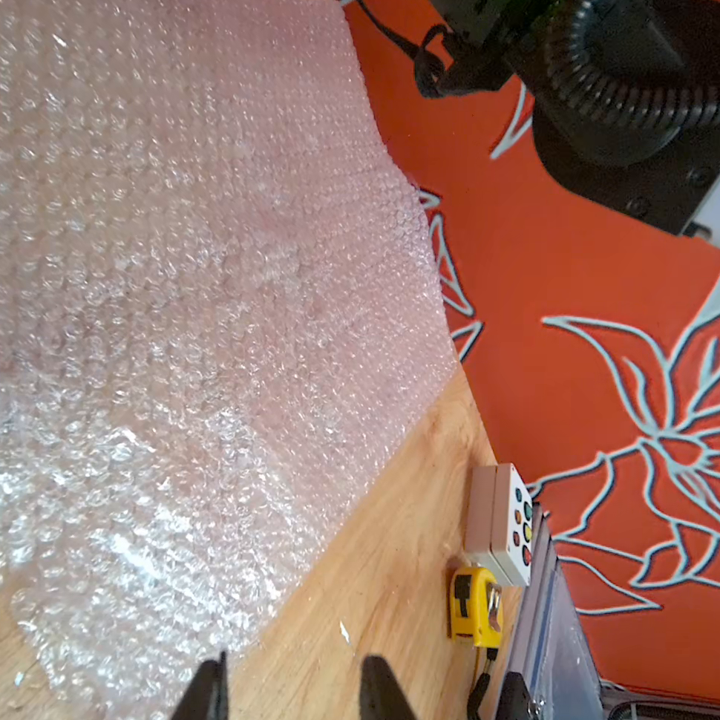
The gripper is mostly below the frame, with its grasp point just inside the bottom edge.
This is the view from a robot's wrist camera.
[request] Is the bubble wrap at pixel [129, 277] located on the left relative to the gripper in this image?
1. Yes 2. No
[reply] 1.
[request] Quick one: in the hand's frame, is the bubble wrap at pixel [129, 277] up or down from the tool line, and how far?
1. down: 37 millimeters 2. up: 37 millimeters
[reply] 2.
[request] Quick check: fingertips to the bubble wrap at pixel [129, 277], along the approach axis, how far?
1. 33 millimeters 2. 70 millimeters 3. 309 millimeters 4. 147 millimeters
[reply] 4.
